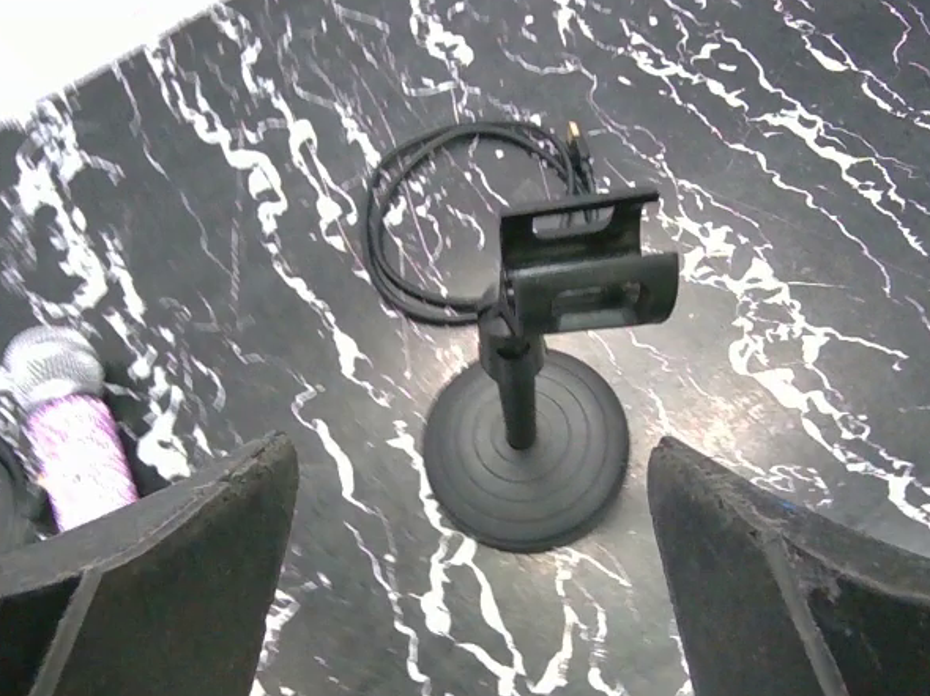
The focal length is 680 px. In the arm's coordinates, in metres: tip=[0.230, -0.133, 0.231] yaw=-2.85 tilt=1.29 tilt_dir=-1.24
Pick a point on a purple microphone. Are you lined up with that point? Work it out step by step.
Purple microphone: at (54, 366)
Going straight down, the gripper lands at: (530, 566)
Offset right in the image ≈ -0.271 m
Offset up in the image ≈ 0.110 m
Image right, in the arm's axes = (cos(yaw), sin(yaw)) = (cos(-2.85), sin(-2.85)) = (-0.958, -0.287)
Image up, in the arm's axes = (-sin(yaw), cos(yaw)) = (0.287, -0.958)
Move = offset right × image right + offset up × image up = -0.271 × (-0.958, -0.287) + 0.110 × (0.287, -0.958) = (0.291, -0.028) m
New position = tip + move = (0.230, -0.133) + (0.291, -0.028) = (0.521, -0.161) m
Distance to move = √(0.291² + (-0.028)²) = 0.292 m
Lined up (within 0.02 m)? 0.292 ≥ 0.02, so no
